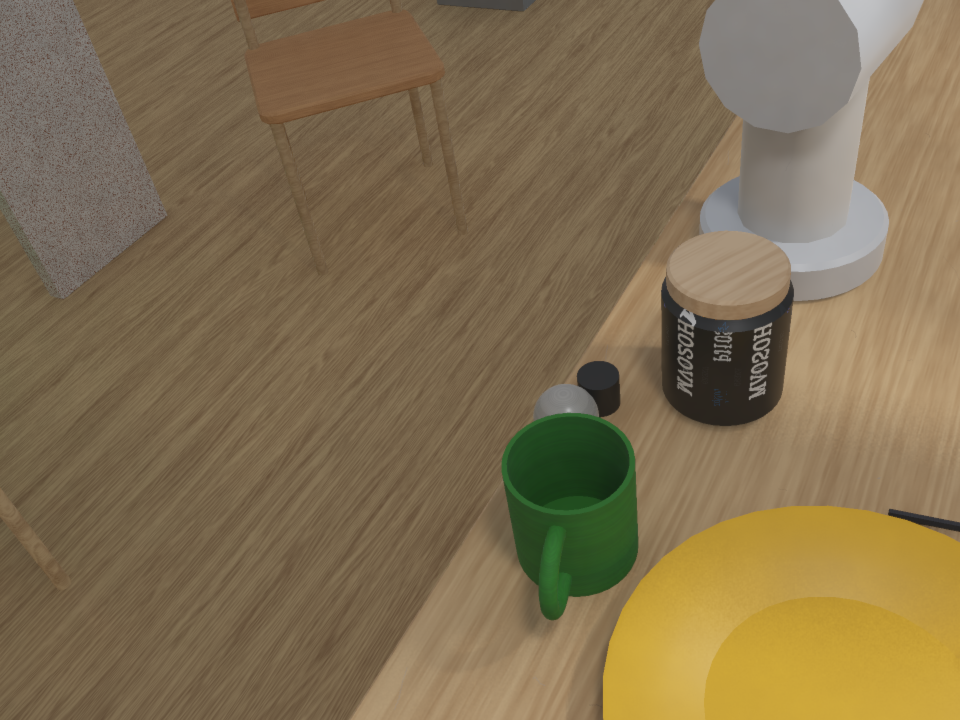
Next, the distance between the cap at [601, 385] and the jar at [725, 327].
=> 100 mm
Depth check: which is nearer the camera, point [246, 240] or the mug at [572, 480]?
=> the mug at [572, 480]
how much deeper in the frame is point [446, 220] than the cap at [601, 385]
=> 1867 mm
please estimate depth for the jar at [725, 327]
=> 544 mm
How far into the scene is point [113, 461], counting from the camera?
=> 1979 mm
